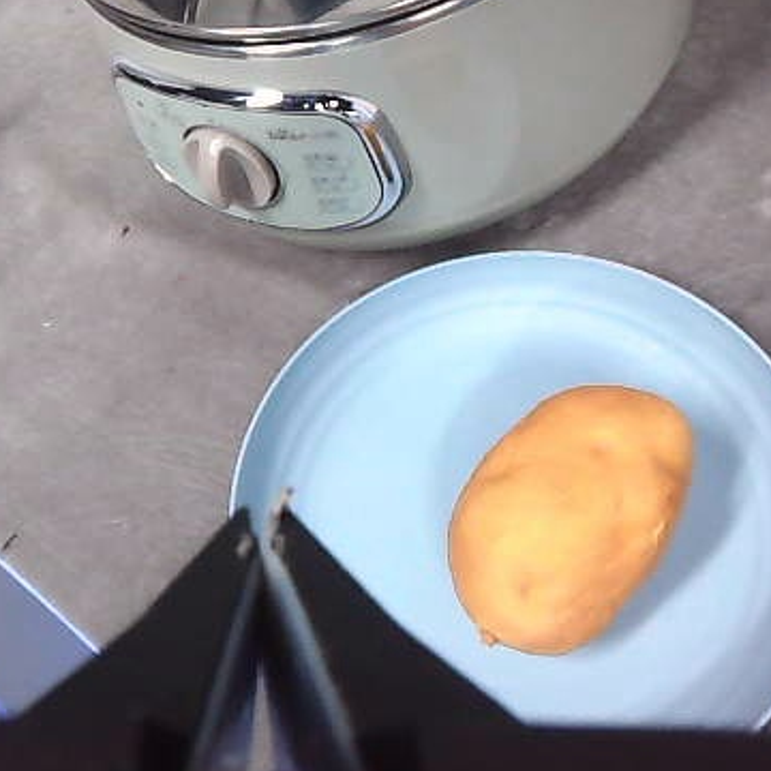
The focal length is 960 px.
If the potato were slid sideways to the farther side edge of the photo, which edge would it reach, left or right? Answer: left
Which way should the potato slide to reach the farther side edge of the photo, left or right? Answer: left
